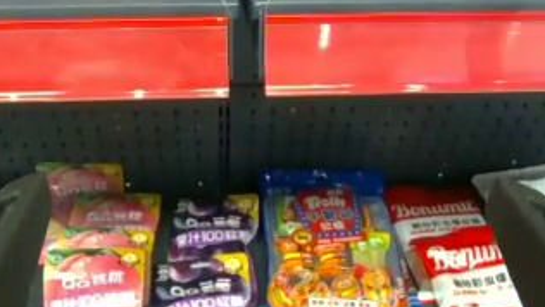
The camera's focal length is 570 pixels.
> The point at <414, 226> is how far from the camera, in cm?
Somewhere near 70.9 cm.
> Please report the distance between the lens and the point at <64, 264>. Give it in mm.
The camera is 614 mm from the point at <64, 264>.
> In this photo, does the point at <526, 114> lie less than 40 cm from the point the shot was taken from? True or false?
False.
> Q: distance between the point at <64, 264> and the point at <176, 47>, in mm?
My estimate is 422 mm.
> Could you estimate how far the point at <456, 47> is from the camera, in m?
Looks like 0.297 m.
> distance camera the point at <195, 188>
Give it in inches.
30.2 in.
